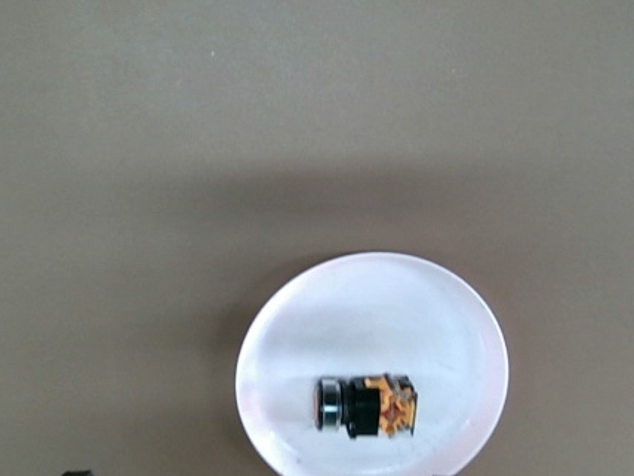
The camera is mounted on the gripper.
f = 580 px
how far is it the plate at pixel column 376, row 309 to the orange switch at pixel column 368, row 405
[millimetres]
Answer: 65 mm
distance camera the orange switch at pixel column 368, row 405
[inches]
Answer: 14.8 in
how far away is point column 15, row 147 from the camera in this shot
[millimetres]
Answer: 360 mm
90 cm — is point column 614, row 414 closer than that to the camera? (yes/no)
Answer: yes
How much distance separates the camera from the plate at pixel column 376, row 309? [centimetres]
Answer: 39.1 cm
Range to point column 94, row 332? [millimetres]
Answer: 386 mm
